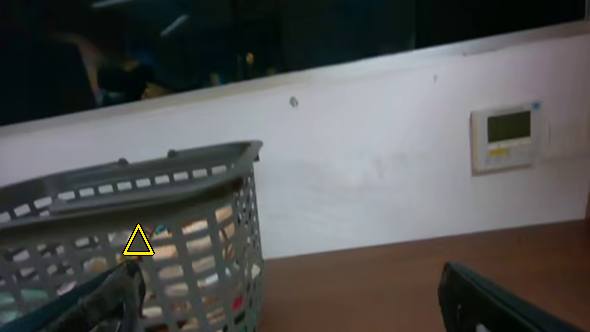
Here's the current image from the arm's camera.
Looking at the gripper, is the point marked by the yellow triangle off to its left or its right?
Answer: Left, as far as I can tell.
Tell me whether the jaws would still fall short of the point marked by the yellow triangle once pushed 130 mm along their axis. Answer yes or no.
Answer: yes
